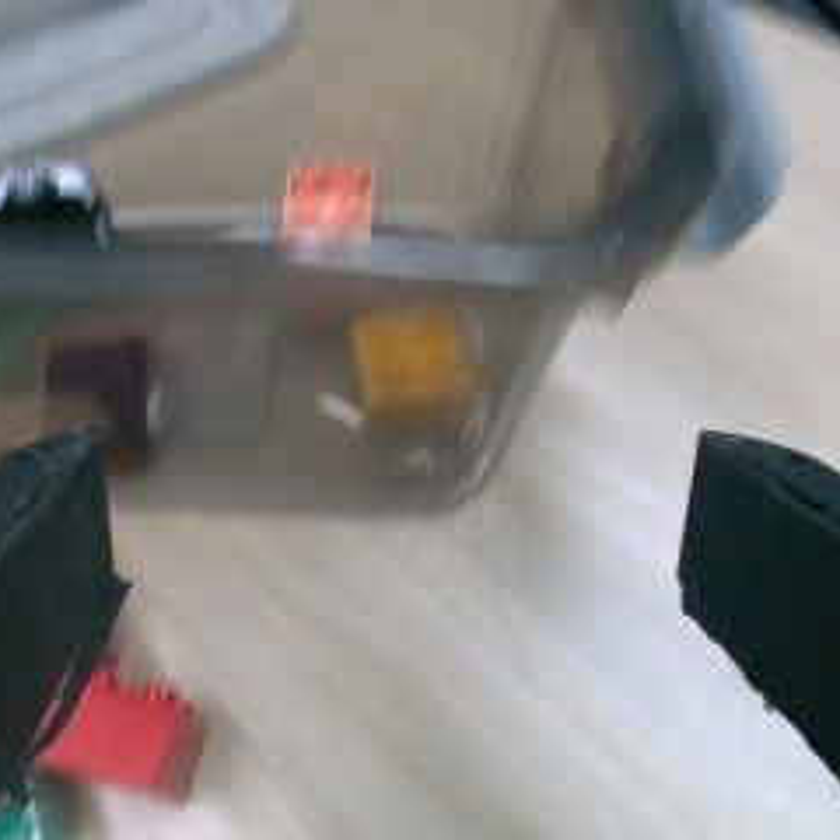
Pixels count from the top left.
If the gripper were directly over the yellow brick @ (414,369) but should be over the small red plastic brick @ (131,743), which way should it shift to correct the error, right or left? left
Suppose a toss meant for the small red plastic brick @ (131,743) hit the yellow brick @ (414,369) instead. Did it go wide to the right or left of the target, as seen by the camera? right
A graduated filter darkens the photo progressively toward its top edge. Which of the yellow brick @ (414,369) or the small red plastic brick @ (131,743) gets darkened more? the yellow brick
